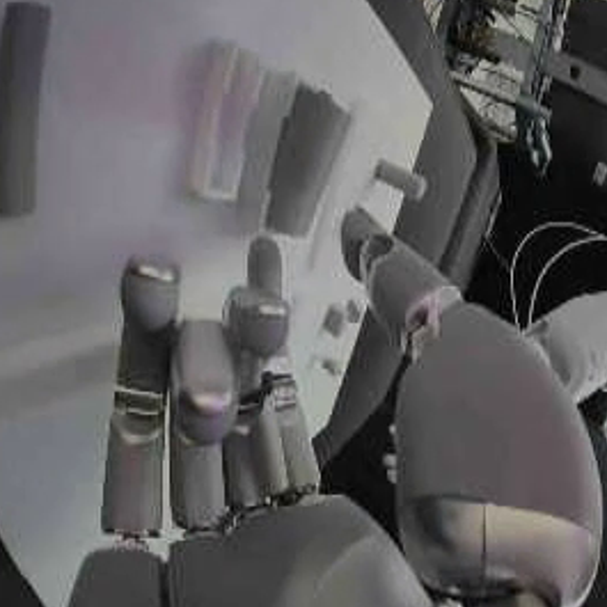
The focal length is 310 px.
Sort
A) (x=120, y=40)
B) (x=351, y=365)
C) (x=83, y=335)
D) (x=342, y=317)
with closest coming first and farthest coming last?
(x=120, y=40)
(x=83, y=335)
(x=342, y=317)
(x=351, y=365)

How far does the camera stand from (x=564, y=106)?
0.791 m

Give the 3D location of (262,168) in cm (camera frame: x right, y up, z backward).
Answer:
(-2.2, 5.8, -16.0)

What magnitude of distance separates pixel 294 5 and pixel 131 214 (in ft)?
0.368

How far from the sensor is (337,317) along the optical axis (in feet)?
0.930

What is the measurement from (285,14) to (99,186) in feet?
0.350

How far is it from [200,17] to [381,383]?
69.9 centimetres

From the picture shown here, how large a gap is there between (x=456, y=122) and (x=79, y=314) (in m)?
0.495

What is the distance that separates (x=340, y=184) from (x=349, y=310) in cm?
12.4

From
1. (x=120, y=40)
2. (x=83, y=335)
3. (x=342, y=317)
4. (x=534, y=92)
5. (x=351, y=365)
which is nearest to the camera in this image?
(x=120, y=40)

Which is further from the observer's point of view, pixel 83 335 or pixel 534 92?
pixel 534 92

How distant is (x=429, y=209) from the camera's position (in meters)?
0.463

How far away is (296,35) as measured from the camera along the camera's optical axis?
0.458ft

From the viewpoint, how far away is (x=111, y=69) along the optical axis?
0.286 feet

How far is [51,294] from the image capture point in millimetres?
101

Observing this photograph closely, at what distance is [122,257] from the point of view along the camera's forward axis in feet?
0.401

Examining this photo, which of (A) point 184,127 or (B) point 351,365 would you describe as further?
(B) point 351,365

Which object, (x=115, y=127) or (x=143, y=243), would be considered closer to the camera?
(x=115, y=127)

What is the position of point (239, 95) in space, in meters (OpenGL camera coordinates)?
(-0.030, 0.077, -0.130)

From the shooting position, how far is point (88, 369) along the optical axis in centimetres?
12.6

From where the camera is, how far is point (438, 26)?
894 millimetres

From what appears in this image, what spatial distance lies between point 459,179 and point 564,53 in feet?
2.623

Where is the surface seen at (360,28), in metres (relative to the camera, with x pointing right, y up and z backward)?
(0.035, 0.144, -0.171)
